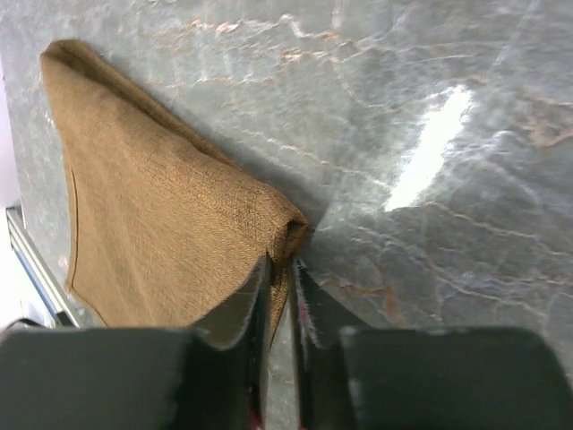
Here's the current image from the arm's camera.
Distance between point (322, 77) and point (389, 29) please
(in inches) Digits only.
Answer:
1.1
What's the depth to point (322, 77) (inches)? Digits only.
Answer:
4.8
Is point (442, 322) nearer to the camera than point (40, 107), or the other way round?
Answer:
point (442, 322)
Work out how far point (137, 207) is from the camera's viewpoint. (in inches) Digits only.
Answer:
9.1
